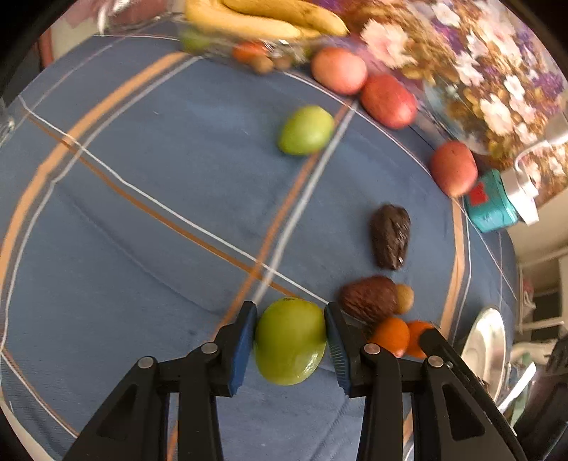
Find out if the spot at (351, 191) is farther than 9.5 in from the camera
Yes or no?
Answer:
no
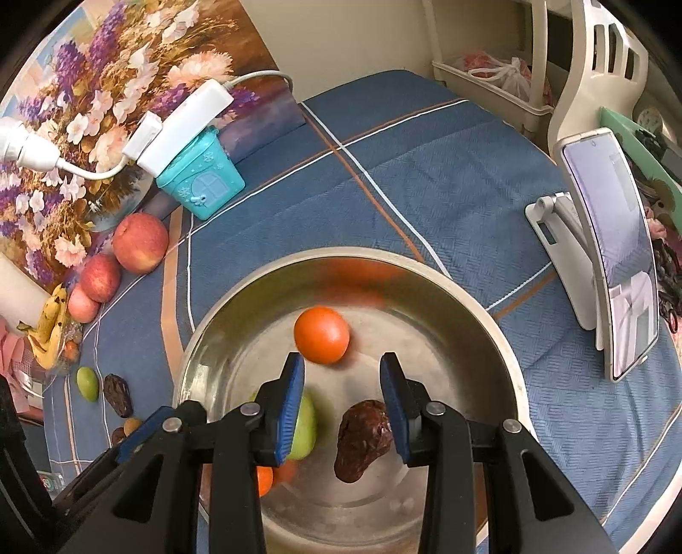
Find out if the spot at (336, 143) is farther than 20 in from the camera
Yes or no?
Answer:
no
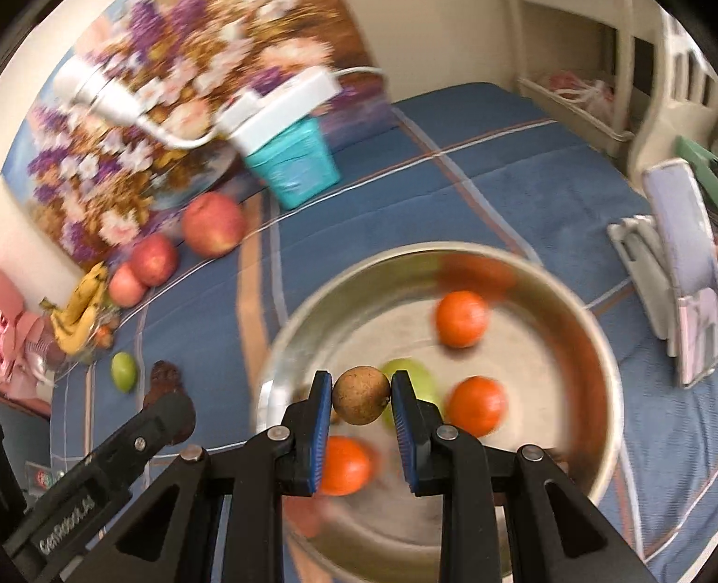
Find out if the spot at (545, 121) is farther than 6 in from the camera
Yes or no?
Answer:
yes
